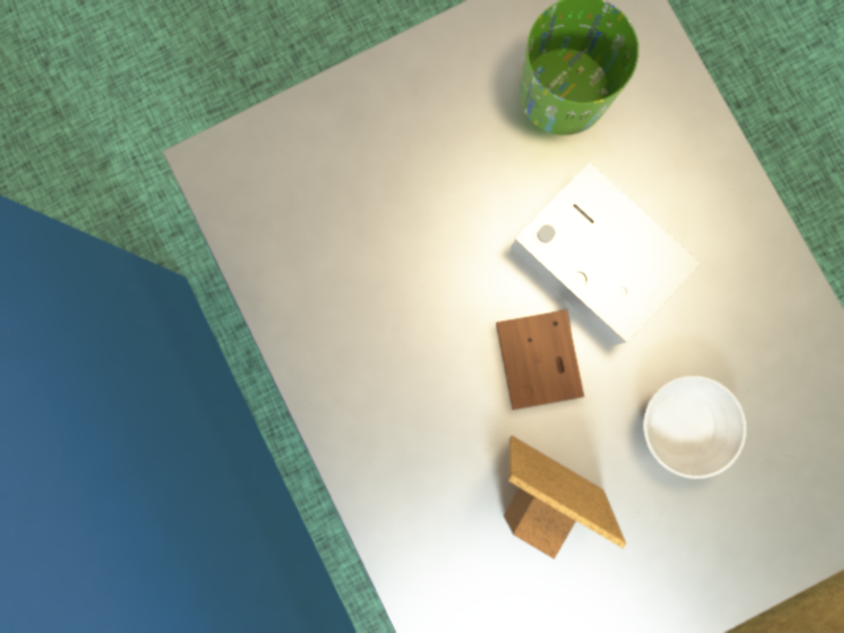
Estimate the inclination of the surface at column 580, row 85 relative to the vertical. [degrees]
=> 90°
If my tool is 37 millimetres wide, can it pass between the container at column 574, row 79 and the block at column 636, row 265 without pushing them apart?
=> yes
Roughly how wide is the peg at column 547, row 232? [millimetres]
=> 22 millimetres
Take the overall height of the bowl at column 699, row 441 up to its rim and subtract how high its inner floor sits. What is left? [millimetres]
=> 44 millimetres
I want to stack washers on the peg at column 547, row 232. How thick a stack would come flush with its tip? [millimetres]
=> 13 millimetres
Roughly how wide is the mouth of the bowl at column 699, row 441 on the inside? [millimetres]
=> 117 millimetres
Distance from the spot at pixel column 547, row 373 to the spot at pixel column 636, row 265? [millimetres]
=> 172 millimetres
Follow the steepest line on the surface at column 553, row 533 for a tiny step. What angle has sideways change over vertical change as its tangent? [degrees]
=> 90°
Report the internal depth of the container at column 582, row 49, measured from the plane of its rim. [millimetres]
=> 121 millimetres
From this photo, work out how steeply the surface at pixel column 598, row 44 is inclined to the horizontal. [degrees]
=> 87°
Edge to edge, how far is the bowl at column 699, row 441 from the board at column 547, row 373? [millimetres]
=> 75 millimetres
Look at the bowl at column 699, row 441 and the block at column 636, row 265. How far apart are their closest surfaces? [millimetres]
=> 69 millimetres
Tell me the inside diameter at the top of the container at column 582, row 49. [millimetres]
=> 128 millimetres
